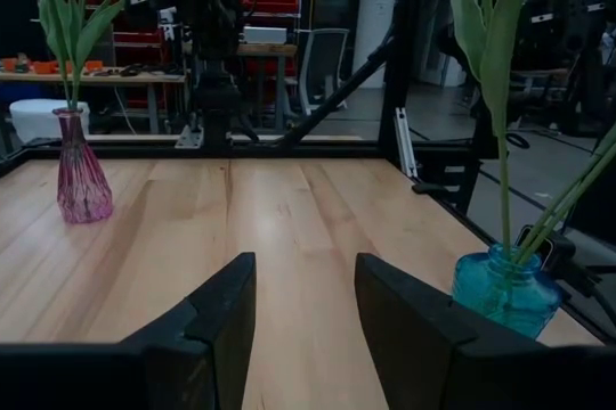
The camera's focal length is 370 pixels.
### how far is the vase seen at (507, 290) away from the gripper tips
Give it in cm. Tell me briefly.
Right now, the vase seen at (507, 290) is 19.6 cm from the gripper tips.

